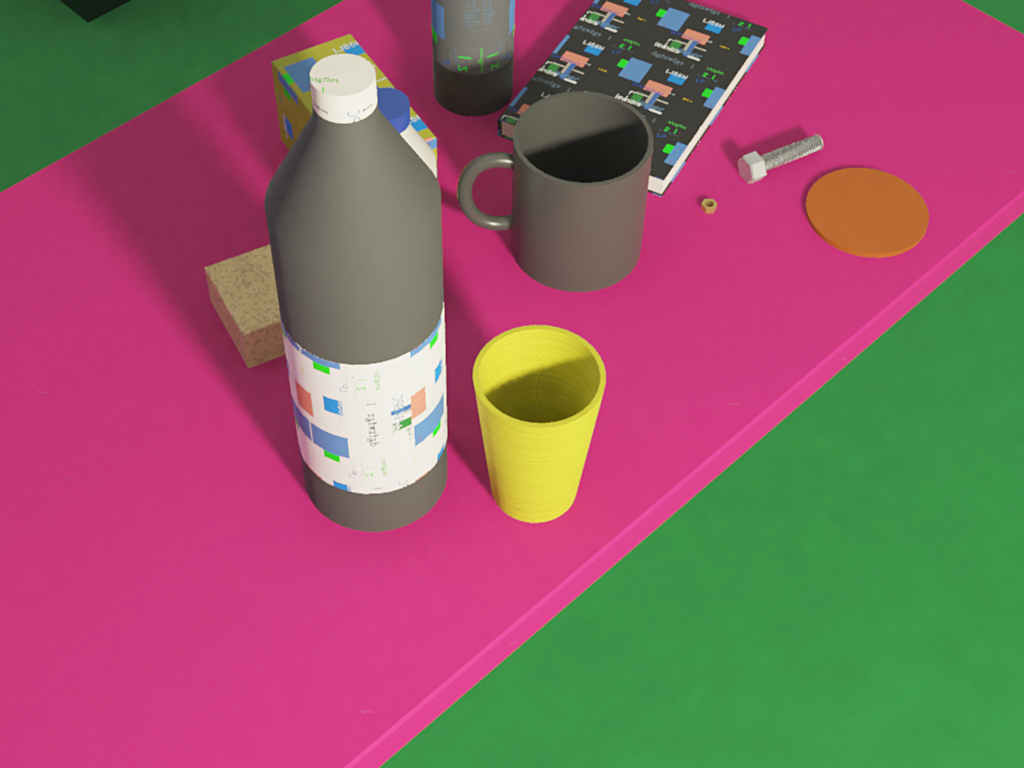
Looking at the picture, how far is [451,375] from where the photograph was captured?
1.015 meters

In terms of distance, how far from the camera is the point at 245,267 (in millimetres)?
1025

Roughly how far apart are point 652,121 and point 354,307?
0.436m

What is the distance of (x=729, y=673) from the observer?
69.47 inches

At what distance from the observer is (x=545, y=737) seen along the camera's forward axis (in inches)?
67.37

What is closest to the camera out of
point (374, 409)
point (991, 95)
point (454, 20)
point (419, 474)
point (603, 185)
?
point (374, 409)

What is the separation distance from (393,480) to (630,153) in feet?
0.989

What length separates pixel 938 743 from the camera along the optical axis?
171.5 cm

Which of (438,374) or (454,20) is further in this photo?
(454,20)

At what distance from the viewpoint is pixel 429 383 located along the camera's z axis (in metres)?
0.859

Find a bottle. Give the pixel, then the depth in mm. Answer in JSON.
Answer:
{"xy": [361, 305], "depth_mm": 782}

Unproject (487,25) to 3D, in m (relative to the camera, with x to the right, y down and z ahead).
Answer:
(-0.017, -0.253, 1.110)

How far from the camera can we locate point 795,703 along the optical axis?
1.742 meters

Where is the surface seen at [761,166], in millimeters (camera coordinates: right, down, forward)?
(178, -155, 1121)

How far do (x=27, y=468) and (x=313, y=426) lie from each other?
208 mm

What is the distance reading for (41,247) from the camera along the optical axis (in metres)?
1.080

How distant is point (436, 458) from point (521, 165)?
0.209m

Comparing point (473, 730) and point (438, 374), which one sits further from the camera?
point (473, 730)

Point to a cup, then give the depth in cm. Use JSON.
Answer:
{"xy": [537, 393], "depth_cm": 93.5}
